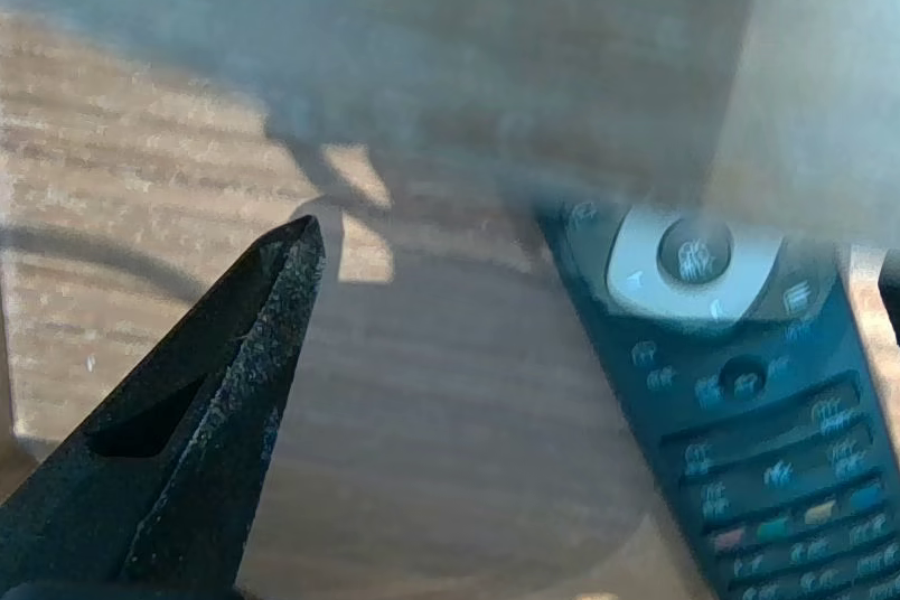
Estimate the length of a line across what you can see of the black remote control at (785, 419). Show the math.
Actual span ≈ 4.7 cm
Edge pixels: (652, 471), (872, 386)
Apparent span = √((872 - 652)² + (471 - 386)²) = 236 px
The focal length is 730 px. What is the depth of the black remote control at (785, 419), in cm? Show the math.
Depth = focal length × actual span / apparent span = 730 × 4.7 / 236 = 14.5 cm
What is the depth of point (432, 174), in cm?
14.9
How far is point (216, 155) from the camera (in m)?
0.148
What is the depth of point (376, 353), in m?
0.163
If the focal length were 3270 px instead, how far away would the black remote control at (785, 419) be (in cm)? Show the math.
Depth = focal length × actual span / apparent span = 3270 × 4.7 / 236 = 65.1 cm
